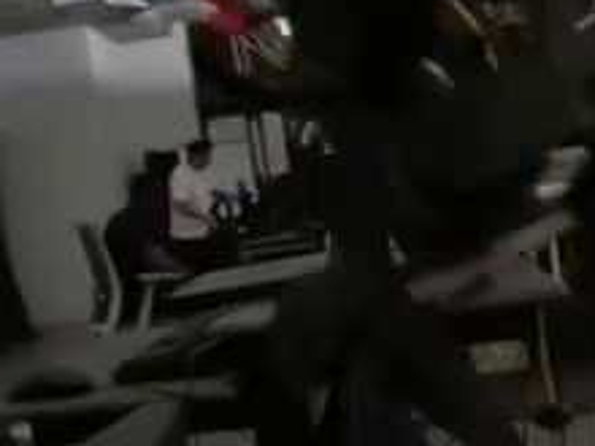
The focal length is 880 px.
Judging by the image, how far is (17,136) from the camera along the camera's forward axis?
5792mm

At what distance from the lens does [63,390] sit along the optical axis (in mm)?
1208

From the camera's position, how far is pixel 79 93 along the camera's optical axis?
5.798 metres

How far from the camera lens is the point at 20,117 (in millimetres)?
5789

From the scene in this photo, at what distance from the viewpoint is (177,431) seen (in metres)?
0.099

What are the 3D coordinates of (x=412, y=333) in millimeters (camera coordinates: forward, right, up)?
(326, 43, -41)

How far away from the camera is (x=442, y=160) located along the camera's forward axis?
1.082ft

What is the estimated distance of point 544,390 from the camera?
142.0 centimetres

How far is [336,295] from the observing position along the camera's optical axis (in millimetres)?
326

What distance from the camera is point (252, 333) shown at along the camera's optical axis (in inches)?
44.98

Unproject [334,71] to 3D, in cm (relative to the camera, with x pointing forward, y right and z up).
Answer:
(34.9, 1.4, 5.9)

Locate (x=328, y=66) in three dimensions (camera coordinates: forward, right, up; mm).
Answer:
(347, 12, 60)
